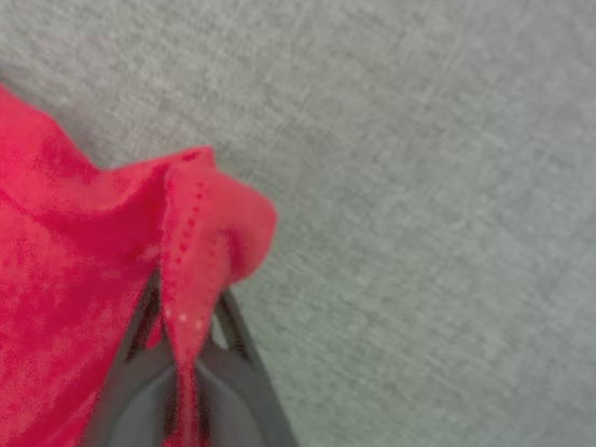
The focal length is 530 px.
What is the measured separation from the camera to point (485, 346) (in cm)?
12.6

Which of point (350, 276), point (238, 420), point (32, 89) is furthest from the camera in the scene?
point (350, 276)

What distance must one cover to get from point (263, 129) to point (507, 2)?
5.8 cm

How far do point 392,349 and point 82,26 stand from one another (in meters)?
0.093

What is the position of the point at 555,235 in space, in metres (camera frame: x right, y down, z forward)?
(0.055, 0.003, 0.129)

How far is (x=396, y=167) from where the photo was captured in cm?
11.8

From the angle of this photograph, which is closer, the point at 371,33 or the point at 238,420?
the point at 238,420

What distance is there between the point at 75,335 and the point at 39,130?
0.042 meters

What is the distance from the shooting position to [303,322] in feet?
0.376

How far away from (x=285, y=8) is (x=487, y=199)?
0.193 ft

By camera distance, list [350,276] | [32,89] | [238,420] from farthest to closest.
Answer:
1. [350,276]
2. [32,89]
3. [238,420]

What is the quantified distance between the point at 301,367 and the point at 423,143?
0.054 m

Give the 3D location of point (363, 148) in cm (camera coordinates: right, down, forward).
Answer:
(1.3, -1.6, 11.6)

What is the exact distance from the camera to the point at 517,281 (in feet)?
0.418

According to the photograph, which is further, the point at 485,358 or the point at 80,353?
the point at 485,358

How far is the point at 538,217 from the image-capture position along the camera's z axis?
12.7 cm

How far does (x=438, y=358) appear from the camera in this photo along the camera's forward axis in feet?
0.405

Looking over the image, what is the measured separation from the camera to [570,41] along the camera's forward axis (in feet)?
0.418

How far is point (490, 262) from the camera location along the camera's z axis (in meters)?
0.125

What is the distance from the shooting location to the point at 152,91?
103 millimetres

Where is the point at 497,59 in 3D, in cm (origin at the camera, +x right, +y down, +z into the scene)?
(4.0, -3.4, 12.3)

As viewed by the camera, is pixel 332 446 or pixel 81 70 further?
pixel 332 446

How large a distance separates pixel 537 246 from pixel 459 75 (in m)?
0.041
